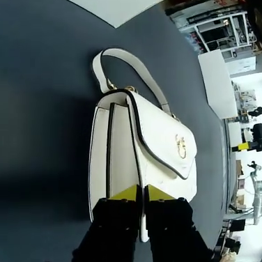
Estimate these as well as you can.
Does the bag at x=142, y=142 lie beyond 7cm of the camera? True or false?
True.
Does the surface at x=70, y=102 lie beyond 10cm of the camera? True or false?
True.
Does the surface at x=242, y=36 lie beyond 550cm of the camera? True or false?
False.
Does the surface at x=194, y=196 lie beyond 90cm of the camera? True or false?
False.
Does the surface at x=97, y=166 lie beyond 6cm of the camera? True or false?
True.
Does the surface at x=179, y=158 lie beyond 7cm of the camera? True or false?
True.
